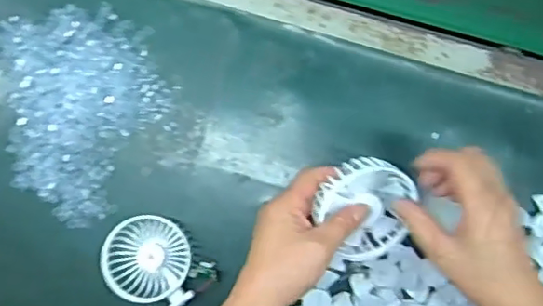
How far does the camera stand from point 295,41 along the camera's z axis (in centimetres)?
64.1

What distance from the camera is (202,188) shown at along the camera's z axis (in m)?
0.644

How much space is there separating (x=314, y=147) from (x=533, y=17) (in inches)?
12.80

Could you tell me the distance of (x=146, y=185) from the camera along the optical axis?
651 mm

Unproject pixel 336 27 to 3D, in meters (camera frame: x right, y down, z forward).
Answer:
(0.076, -0.146, 0.645)

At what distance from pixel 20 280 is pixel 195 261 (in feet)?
0.646

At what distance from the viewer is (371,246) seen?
48.7 cm

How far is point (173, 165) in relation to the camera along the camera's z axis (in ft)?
2.128

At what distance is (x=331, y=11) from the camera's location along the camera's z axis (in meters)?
0.654

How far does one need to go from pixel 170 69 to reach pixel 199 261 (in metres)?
0.220

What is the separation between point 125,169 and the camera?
25.64 inches

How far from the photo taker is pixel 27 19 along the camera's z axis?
0.660m

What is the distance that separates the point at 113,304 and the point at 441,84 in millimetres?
433

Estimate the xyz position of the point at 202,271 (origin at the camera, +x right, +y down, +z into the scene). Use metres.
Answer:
(-0.074, 0.129, 0.632)

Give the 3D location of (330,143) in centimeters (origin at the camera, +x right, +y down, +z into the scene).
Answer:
(6.9, -1.1, 65.7)

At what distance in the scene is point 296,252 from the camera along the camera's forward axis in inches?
16.77

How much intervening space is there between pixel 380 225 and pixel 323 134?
0.192 metres

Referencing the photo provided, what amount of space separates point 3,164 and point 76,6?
0.196 metres
